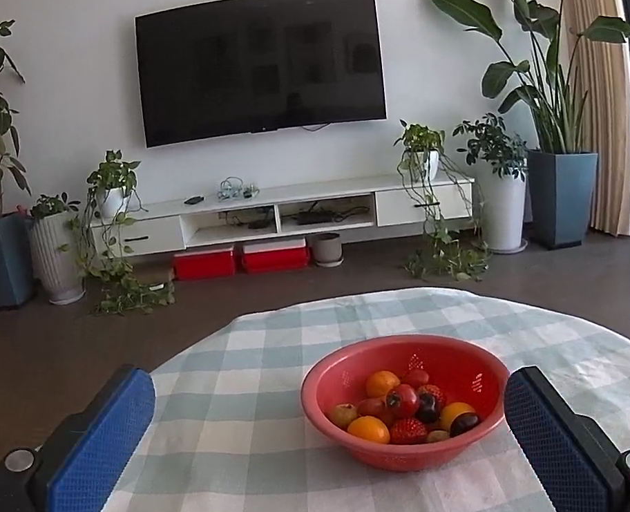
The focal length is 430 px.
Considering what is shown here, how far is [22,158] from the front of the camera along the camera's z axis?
214.9 cm

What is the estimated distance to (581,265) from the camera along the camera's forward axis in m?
1.977

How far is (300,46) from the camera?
200.7 cm

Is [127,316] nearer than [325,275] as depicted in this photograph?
Yes

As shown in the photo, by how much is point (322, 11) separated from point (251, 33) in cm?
39.0

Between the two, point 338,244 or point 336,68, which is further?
point 338,244

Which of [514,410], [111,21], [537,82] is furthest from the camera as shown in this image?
[537,82]

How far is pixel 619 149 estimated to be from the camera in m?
2.146

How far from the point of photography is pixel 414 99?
2195 mm

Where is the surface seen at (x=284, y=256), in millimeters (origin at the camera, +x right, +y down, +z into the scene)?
(-171, 0, 2426)

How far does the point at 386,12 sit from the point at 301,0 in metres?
0.472

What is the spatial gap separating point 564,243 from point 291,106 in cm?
177.9

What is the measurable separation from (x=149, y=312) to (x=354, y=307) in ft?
5.357

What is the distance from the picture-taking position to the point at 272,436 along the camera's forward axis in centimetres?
42.6

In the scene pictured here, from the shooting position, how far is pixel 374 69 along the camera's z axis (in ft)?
6.755

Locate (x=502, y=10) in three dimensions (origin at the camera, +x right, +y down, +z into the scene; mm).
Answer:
(1095, -1444, 2035)

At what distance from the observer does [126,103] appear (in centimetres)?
212.0

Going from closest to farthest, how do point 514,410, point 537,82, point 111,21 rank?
1. point 514,410
2. point 111,21
3. point 537,82

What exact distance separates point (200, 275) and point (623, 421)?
231.4 cm

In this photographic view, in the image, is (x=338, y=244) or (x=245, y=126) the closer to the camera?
(x=245, y=126)

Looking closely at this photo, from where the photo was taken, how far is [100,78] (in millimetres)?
2059

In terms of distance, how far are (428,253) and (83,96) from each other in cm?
218.7

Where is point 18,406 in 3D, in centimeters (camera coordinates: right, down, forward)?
(-116.5, 59.1, 129.8)
